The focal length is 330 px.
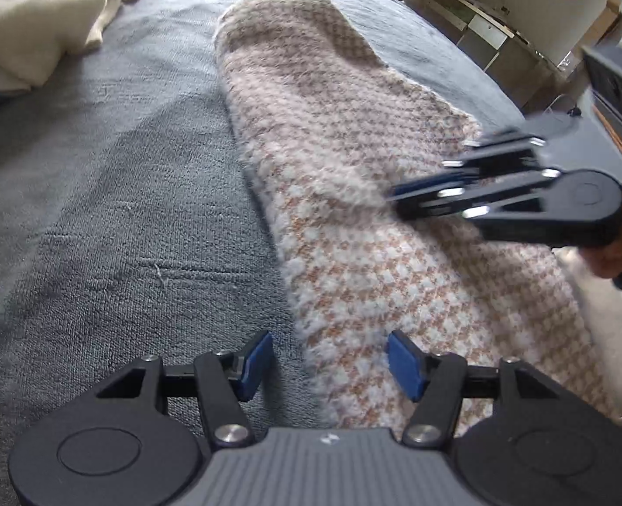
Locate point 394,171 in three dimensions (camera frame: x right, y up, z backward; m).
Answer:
(0.057, 0.056, -0.216)

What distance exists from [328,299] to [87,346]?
0.389ft

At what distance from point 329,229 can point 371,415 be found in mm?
94

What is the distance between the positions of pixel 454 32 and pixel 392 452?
199.4cm

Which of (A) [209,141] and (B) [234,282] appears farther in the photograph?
(A) [209,141]

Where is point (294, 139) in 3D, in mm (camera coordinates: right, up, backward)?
(-11, 72, -197)

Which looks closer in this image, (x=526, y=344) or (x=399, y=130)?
(x=526, y=344)

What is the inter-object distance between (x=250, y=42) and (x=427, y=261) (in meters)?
0.246

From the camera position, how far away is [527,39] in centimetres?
131.1

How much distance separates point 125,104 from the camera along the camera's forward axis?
0.211 m

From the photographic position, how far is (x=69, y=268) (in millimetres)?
137

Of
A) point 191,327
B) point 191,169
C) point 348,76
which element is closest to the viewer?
point 191,327

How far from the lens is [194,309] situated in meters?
0.152

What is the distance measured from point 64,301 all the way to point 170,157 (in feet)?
0.380

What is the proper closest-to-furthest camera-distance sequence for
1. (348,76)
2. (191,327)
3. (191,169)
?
(191,327) < (191,169) < (348,76)

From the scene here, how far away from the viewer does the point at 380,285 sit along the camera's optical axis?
15.9cm

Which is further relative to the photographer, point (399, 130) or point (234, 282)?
point (399, 130)

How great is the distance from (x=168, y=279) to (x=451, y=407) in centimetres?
14.0

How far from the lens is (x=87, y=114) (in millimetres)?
194

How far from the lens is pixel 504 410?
61mm

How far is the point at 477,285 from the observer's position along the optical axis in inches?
7.06

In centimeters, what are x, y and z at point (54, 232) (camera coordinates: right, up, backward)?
(-14.7, 1.3, -14.2)

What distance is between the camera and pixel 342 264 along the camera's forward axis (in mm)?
157
